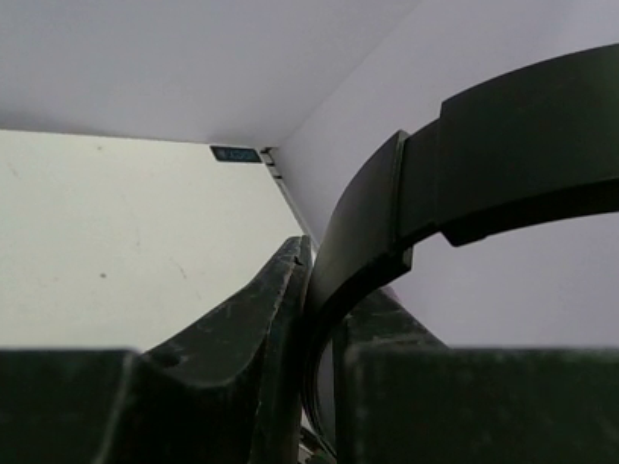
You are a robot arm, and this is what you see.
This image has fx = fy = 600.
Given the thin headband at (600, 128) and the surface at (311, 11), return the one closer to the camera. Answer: the thin headband at (600, 128)
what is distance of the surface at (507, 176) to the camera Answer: 6.8 centimetres
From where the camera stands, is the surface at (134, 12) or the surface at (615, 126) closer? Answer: the surface at (615, 126)
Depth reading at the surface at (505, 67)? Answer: 85.7 centimetres
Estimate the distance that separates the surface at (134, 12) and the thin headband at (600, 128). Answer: 70.9 centimetres
